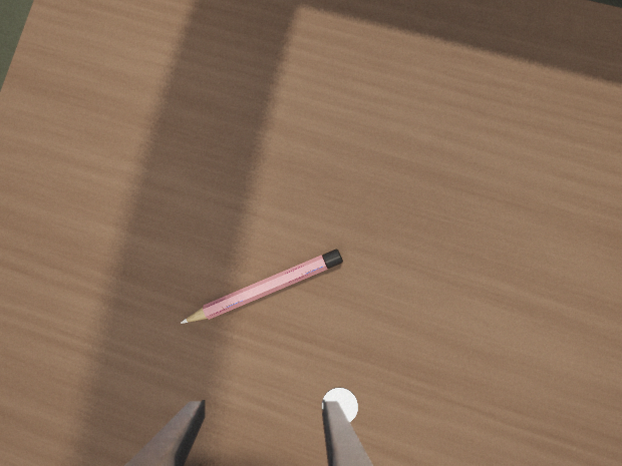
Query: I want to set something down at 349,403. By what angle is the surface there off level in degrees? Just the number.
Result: 0
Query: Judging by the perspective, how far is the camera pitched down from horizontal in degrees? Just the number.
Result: 84
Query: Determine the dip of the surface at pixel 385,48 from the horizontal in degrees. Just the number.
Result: 0
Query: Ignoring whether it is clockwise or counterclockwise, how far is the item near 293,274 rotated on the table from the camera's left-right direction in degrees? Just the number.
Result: 23
